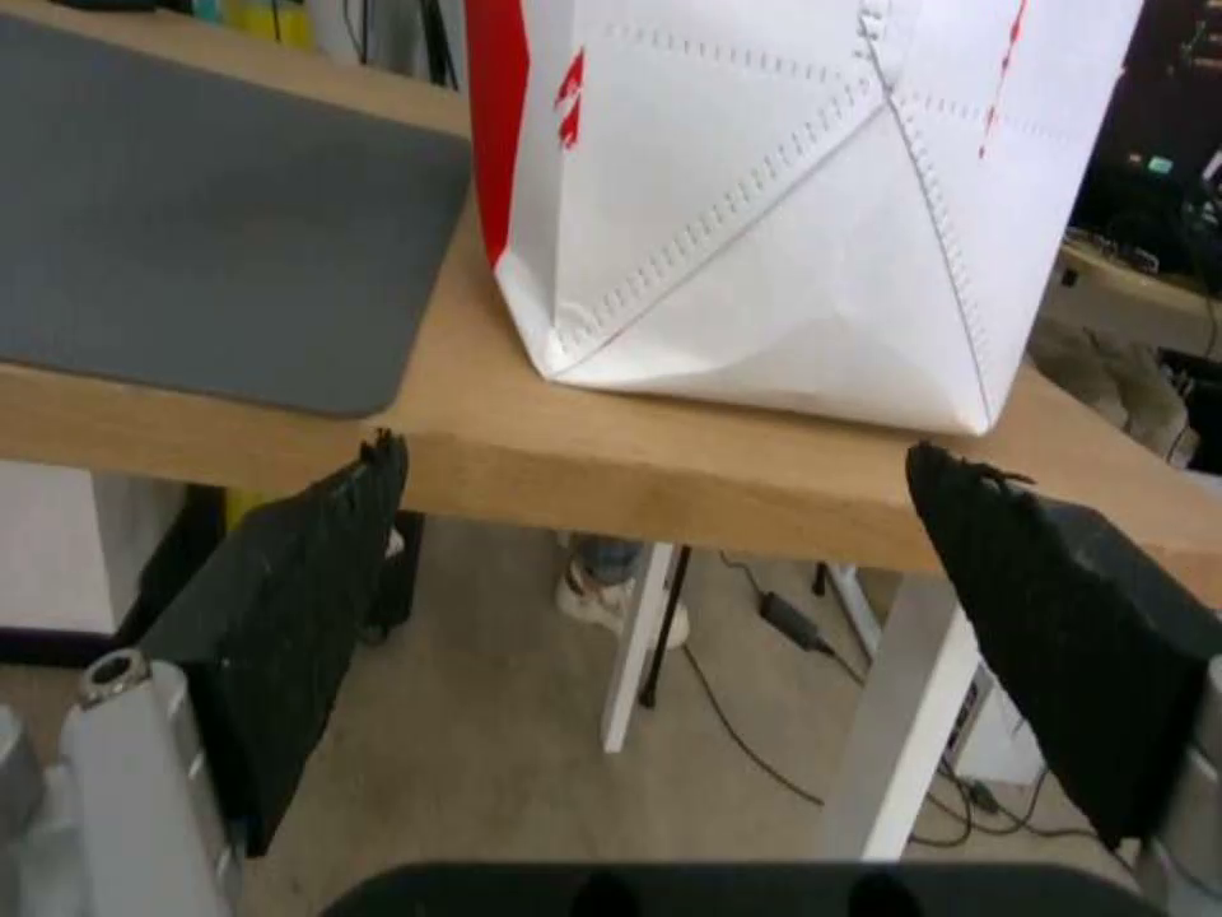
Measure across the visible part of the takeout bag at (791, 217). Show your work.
Actual size ≈ 21.7 cm
Endpoints: (481, 217), (1067, 217)
Size in the image = 1067 - 481 = 586 px
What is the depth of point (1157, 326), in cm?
101.6
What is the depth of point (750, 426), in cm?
22.3
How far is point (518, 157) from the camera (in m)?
0.21
